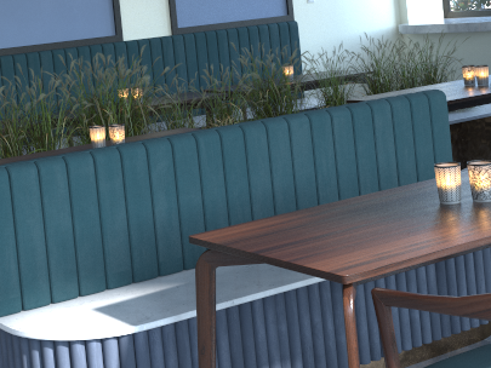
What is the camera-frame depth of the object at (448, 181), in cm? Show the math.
Edge pixels: (447, 162), (450, 205)
Physical size across the view ~ 13.3 cm
Size in the image = sqrt((450 - 447)**2 + (205 - 162)**2) = 43 px
Focal length ~ 1080 px
Distance = focal length * physical size / size in the image = 1080 * 13.3 / 43 = 334.0 cm
